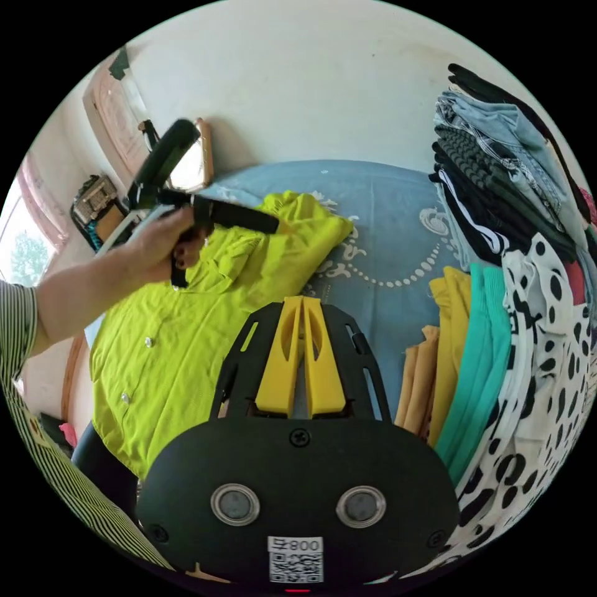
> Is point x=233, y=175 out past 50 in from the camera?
No
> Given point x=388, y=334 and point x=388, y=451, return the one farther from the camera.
point x=388, y=334
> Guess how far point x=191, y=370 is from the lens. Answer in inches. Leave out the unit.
9.2
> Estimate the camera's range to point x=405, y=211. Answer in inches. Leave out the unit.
12.8
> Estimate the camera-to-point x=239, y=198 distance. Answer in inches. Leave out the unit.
19.4
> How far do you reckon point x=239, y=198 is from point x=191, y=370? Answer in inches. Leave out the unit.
20.6
